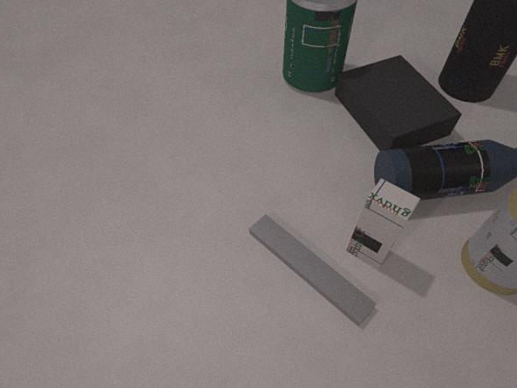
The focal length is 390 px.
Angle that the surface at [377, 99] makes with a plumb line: 90 deg
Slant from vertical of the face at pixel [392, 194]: 90 deg
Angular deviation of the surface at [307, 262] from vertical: 90 deg
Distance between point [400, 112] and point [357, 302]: 21.1 centimeters
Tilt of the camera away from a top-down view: 36 deg
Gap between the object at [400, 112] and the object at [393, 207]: 10.1 centimeters
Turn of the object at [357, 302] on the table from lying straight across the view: 44 deg
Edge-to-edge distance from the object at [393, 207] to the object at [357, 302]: 2.6 centimeters
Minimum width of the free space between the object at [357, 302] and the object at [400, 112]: 14.4 centimeters
